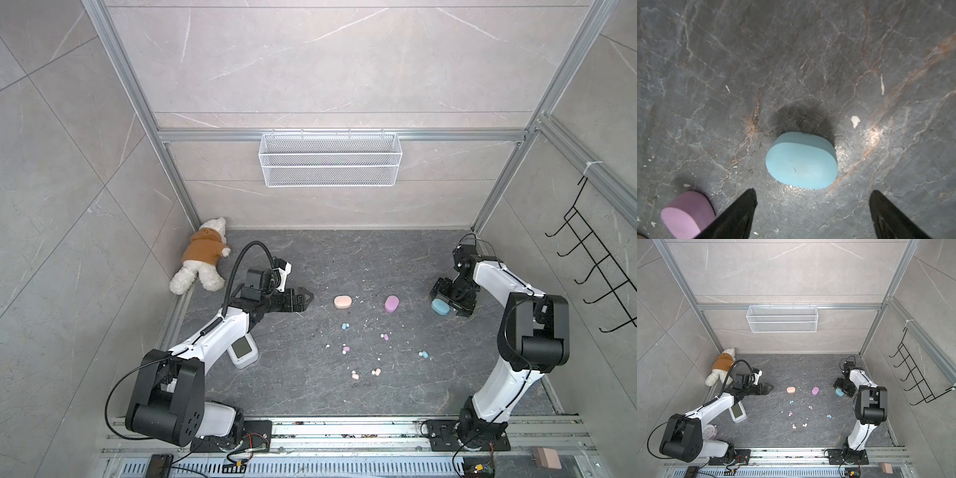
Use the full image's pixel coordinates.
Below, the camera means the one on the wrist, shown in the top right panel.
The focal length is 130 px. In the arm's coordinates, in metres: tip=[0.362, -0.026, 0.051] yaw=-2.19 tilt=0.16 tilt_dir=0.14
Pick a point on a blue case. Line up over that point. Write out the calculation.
Blue case: at (802, 160)
Going straight down, the gripper lands at: (814, 178)
Gap right in the picture ≈ -0.010 m
Gap up in the picture ≈ 0.016 m
Picture right, in the arm's axes = (cos(yaw), sin(yaw)) = (cos(-2.19), sin(-2.19)) = (-0.580, -0.814)
Picture up, in the arm's axes = (-sin(yaw), cos(yaw)) = (0.814, -0.580)
Move = gap right × picture right + gap up × picture up = -0.010 × (-0.580, -0.814) + 0.016 × (0.814, -0.580) = (0.019, -0.001) m
Goal = tip + move = (0.362, -0.026) + (0.019, -0.001) = (0.381, -0.027) m
Distance to move = √(0.019² + (-0.001)²) = 0.019 m
Lined up to begin with (within 0.02 m)? 0.019 < 0.02, so yes
